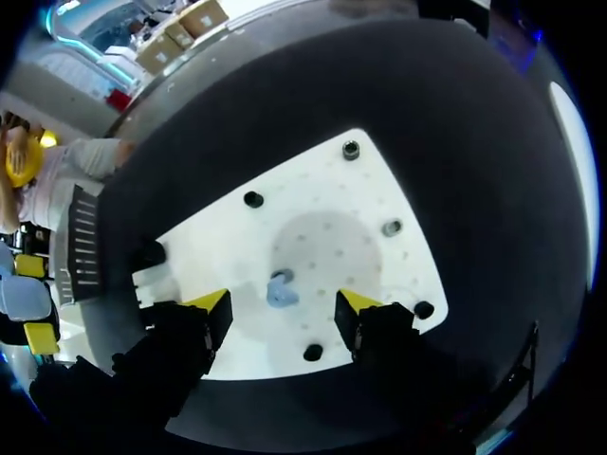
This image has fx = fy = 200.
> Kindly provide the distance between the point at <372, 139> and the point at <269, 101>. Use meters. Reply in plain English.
The segment joining the point at <372, 139> and the point at <269, 101> has a length of 0.108 m.
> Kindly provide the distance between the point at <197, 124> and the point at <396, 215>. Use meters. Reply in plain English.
The segment joining the point at <197, 124> and the point at <396, 215> has a length of 0.230 m.
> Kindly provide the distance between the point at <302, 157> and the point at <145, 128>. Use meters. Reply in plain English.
The segment joining the point at <302, 157> and the point at <145, 128> has a length of 2.372 m.
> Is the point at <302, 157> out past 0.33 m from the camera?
nope
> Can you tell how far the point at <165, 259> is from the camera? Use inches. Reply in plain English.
Relative to the camera, the point at <165, 259> sits at a depth of 6.8 in.
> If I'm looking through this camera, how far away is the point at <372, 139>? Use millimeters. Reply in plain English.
The point at <372, 139> appears at a camera distance of 138 mm.
